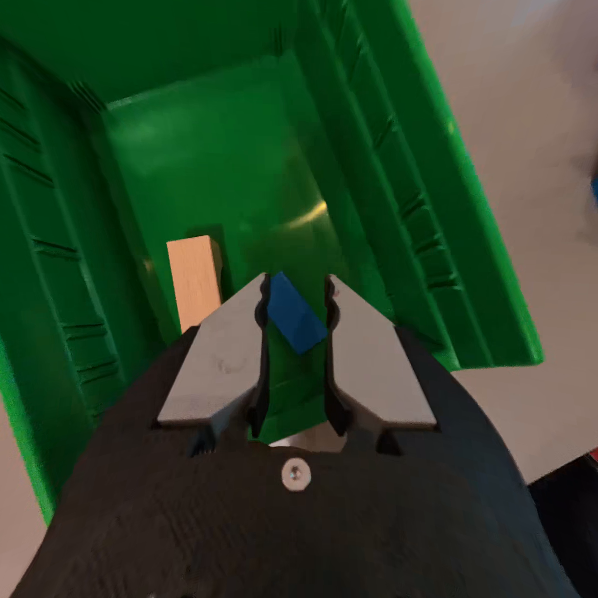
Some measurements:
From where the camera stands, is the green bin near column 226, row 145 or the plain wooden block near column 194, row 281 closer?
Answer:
The closer one is the plain wooden block.
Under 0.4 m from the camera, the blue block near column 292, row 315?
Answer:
yes
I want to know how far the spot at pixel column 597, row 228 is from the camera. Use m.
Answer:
0.223 m from the camera.
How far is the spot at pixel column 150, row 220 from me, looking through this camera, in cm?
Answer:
I'd estimate 20.3 cm.
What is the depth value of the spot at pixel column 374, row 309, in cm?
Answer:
Its depth is about 10.3 cm.
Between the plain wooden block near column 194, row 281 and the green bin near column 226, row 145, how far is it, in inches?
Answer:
Just about 4.8 in.
